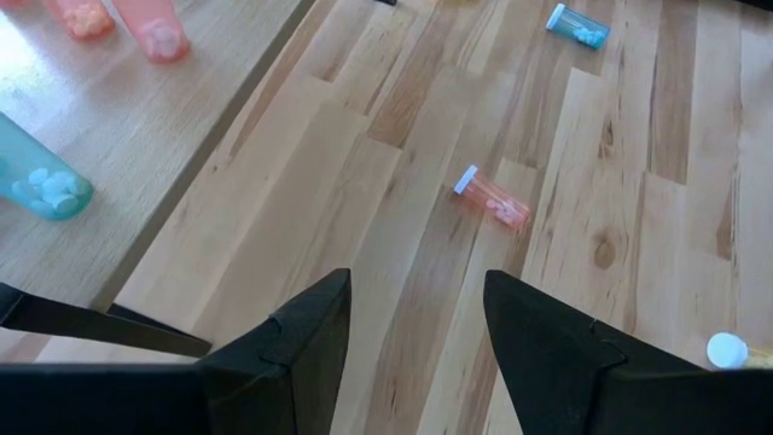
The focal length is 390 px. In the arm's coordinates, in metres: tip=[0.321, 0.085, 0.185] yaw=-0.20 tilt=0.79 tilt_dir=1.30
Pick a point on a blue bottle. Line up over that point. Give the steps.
Blue bottle: at (41, 183)
Where the gripper would land: (385, 358)
Error right in the picture ≈ -0.146 m
Error up in the picture ≈ 0.050 m
Picture right, in the arm's axes = (cos(yaw), sin(yaw)) = (cos(-0.20), sin(-0.20)) = (0.980, -0.199)
Picture up, in the arm's axes = (-sin(yaw), cos(yaw)) = (0.199, 0.980)
Move = error right × picture right + error up × picture up = -0.146 × (0.980, -0.199) + 0.050 × (0.199, 0.980) = (-0.133, 0.078) m
Target = tip + move = (0.321, 0.085) + (-0.133, 0.078) = (0.188, 0.163) m
Length of the move = √((-0.133)² + 0.078²) = 0.154 m
Lined up before moving (within 0.02 m)? 0.154 ≥ 0.02, so no
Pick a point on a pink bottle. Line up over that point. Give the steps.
Pink bottle: at (474, 187)
Where the gripper would land: (385, 358)
Error right in the picture ≈ 0.075 m
Error up in the picture ≈ 0.139 m
Picture right, in the arm's axes = (cos(yaw), sin(yaw)) = (cos(-0.20), sin(-0.20)) = (0.980, -0.199)
Picture up, in the arm's axes = (-sin(yaw), cos(yaw)) = (0.199, 0.980)
Move = error right × picture right + error up × picture up = 0.075 × (0.980, -0.199) + 0.139 × (0.199, 0.980) = (0.101, 0.121) m
Target = tip + move = (0.321, 0.085) + (0.101, 0.121) = (0.422, 0.206) m
Length of the move = √(0.101² + 0.121²) = 0.158 m
Lined up before moving (within 0.02 m)? 0.158 ≥ 0.02, so no
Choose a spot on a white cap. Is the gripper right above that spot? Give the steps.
White cap: at (726, 349)
Where the gripper would land: (385, 358)
Error right in the picture ≈ 0.257 m
Error up in the picture ≈ 0.006 m
Picture right, in the arm's axes = (cos(yaw), sin(yaw)) = (cos(-0.20), sin(-0.20)) = (0.980, -0.199)
Picture up, in the arm's axes = (-sin(yaw), cos(yaw)) = (0.199, 0.980)
Move = error right × picture right + error up × picture up = 0.257 × (0.980, -0.199) + 0.006 × (0.199, 0.980) = (0.253, -0.045) m
Target = tip + move = (0.321, 0.085) + (0.253, -0.045) = (0.574, 0.040) m
Length of the move = √(0.253² + (-0.045)²) = 0.257 m
Lined up (within 0.02 m)? 0.257 ≥ 0.02, so no
